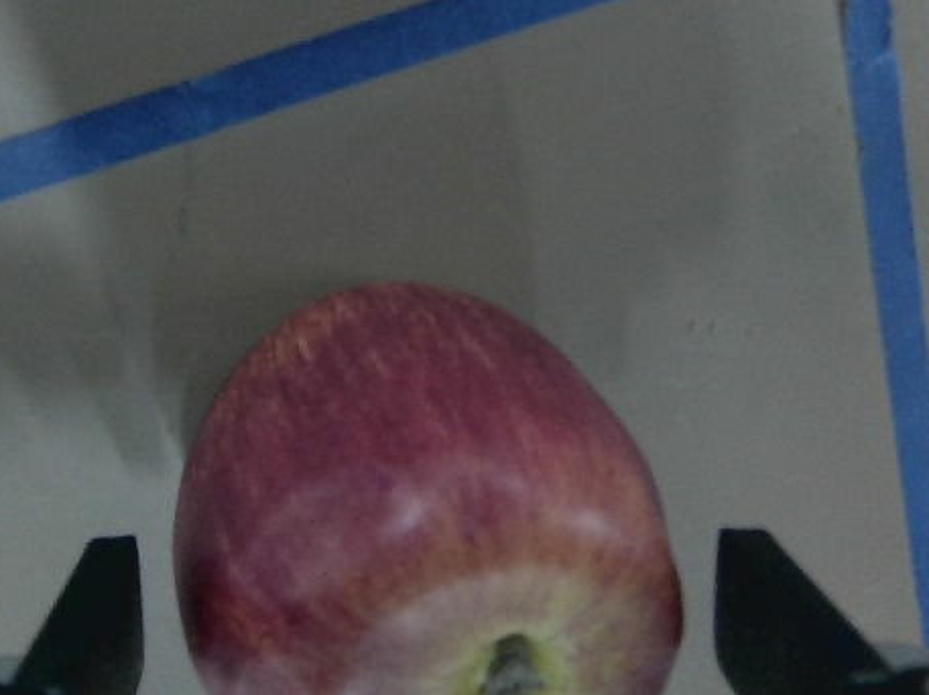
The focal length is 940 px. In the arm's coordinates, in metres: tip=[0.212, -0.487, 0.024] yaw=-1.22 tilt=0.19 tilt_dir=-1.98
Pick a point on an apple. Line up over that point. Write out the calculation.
Apple: at (421, 517)
Where the gripper would land: (422, 552)
Error right in the image ≈ -0.006 m
Error up in the image ≈ 0.027 m
Image right, in the arm's axes = (cos(yaw), sin(yaw)) = (cos(-1.22), sin(-1.22)) = (0.344, -0.939)
Image up, in the arm's axes = (-sin(yaw), cos(yaw)) = (0.939, 0.344)
Move = error right × image right + error up × image up = -0.006 × (0.344, -0.939) + 0.027 × (0.939, 0.344) = (0.023, 0.015) m
Goal = tip + move = (0.212, -0.487) + (0.023, 0.015) = (0.235, -0.472) m
Length of the move = √(0.023² + 0.015²) = 0.027 m
Already lined up (within 0.02 m)? 0.027 ≥ 0.02, so no
